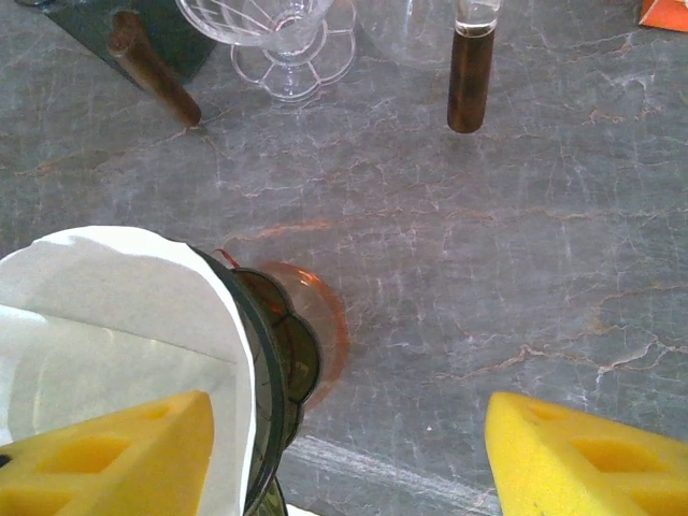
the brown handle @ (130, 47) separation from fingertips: 23.2 centimeters
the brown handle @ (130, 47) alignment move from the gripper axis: left 11.9 centimeters; up 7.5 centimeters
